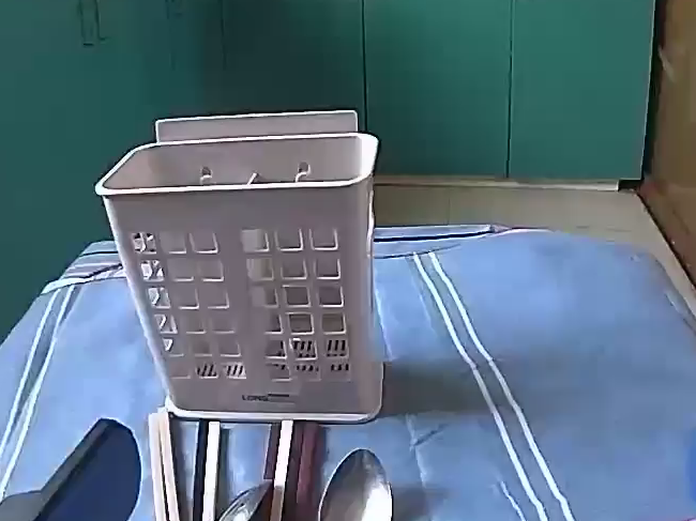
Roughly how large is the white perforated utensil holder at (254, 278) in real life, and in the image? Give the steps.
Real span ≈ 17.9 cm
Edge pixels: (235, 117), (243, 420)
Apparent span = √((243 - 235)² + (420 - 117)²) = 303 px
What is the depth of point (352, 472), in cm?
31.5
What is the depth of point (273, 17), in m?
1.786
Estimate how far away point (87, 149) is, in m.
1.126
